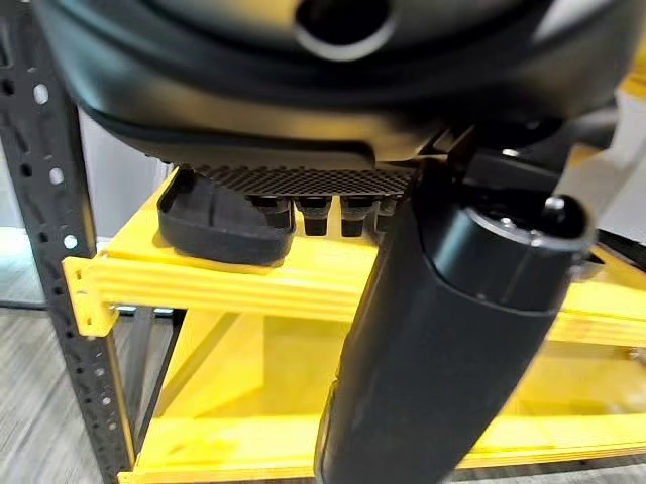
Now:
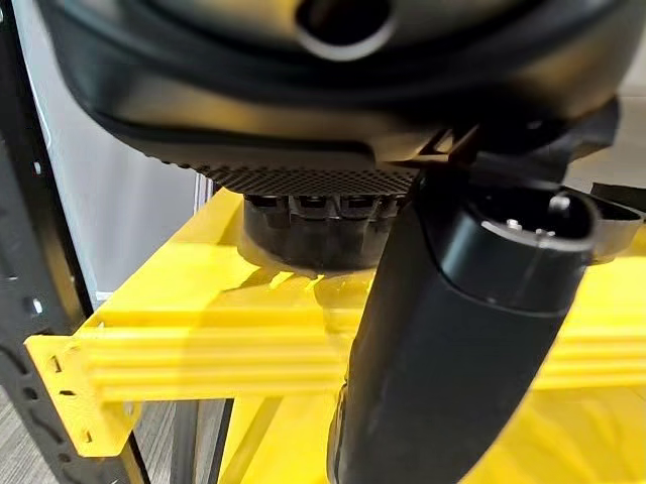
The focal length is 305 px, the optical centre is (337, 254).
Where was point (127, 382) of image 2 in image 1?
[120, 290]
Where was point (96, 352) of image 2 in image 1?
[105, 270]
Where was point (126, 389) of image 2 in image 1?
[119, 294]
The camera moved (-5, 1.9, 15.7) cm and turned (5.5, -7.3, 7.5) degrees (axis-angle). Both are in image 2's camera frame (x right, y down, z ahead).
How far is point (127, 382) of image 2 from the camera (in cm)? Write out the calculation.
In image 1: (120, 290)
Lens distortion: small
Corrected for the turn = (120, 290) rotated by (-5.5, 7.3, -7.5) degrees = (178, 340)
Shift in x = 178 - 127 = 51 px
Pixels from centre = 178 - 337 = -159 px
Depth = (focal length * move right - pixels from centre * move ahead) / shift = (305 * (-5) - (-159) * 15.7) / 51 = (-1525 - (-2496.3)) / 51 = 971.3 / 51 = 19.0 cm
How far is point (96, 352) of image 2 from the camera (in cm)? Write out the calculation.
In image 1: (105, 270)
Lens distortion: small
Corrected for the turn = (105, 270) rotated by (-5.5, 7.3, -7.5) degrees = (164, 323)
Shift in x = 164 - 96 = 68 px
Pixels from centre = 164 - 337 = -173 px
Depth = (focal length * move right - pixels from centre * move ahead) / shift = (305 * (-5) - (-173) * 15.7) / 68 = (-1525 - (-2716.1)) / 68 = 1191.1 / 68 = 17.5 cm
